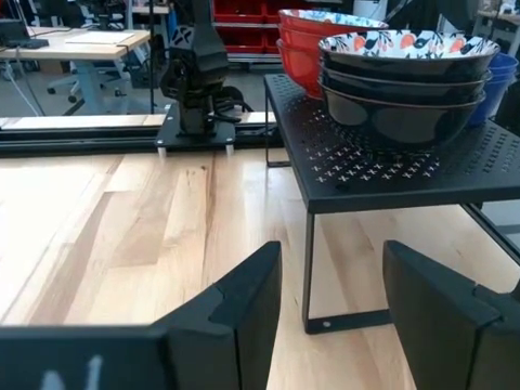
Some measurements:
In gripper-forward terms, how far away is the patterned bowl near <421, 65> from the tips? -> 11.4 centimetres.
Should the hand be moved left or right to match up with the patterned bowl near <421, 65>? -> Right.
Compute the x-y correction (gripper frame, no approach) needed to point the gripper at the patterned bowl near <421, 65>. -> Right: 5.6 centimetres, up: 5.9 centimetres.
